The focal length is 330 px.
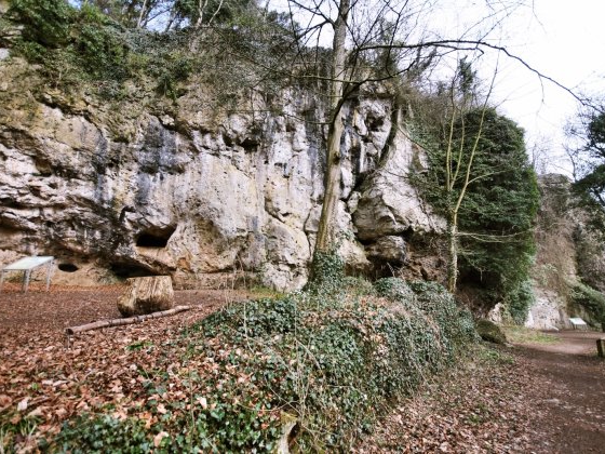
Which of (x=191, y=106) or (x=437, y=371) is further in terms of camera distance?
(x=191, y=106)

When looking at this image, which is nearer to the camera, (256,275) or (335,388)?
(335,388)

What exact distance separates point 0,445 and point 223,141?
11588mm

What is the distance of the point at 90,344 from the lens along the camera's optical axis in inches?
185

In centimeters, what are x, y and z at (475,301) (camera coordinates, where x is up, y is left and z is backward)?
(-357, -836, -1578)

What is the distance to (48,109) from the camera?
34.1ft

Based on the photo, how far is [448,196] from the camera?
13.2 metres

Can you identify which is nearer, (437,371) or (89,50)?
(437,371)

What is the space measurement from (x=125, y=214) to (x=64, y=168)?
228cm

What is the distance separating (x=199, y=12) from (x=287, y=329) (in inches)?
664

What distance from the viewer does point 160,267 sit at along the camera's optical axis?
38.4ft

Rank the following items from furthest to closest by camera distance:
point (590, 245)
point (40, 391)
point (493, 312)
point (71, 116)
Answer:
point (590, 245) > point (493, 312) > point (71, 116) > point (40, 391)

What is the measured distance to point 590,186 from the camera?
36.6 feet

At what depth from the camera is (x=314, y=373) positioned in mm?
4278

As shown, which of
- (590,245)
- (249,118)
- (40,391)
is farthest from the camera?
(590,245)

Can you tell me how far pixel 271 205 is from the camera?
13.3m

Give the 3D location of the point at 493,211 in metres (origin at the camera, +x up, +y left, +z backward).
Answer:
(0.71, -8.64, -14.83)

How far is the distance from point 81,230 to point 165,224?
2611 millimetres

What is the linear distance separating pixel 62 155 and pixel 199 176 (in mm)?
4250

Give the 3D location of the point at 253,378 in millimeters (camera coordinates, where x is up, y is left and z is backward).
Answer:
(-1732, 562, -3713)

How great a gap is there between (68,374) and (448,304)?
9.48 meters

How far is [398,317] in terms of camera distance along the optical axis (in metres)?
6.65

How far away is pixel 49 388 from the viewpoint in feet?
10.4
